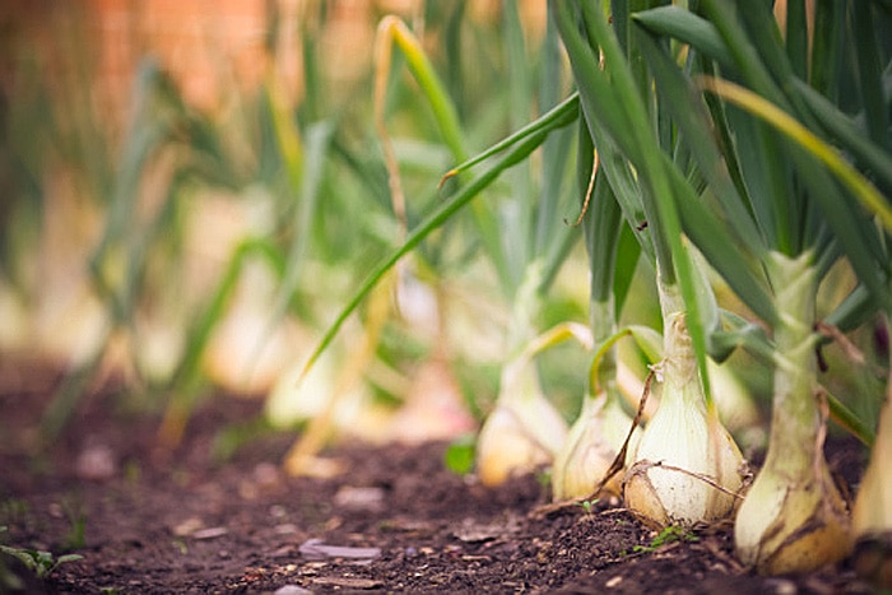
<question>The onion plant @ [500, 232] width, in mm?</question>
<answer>173 mm</answer>
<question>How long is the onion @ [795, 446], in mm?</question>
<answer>177 mm</answer>
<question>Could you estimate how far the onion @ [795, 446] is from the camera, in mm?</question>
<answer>831 mm</answer>
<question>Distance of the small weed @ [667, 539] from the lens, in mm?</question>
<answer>890 mm</answer>
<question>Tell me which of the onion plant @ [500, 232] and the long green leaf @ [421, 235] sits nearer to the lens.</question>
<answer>The long green leaf</answer>
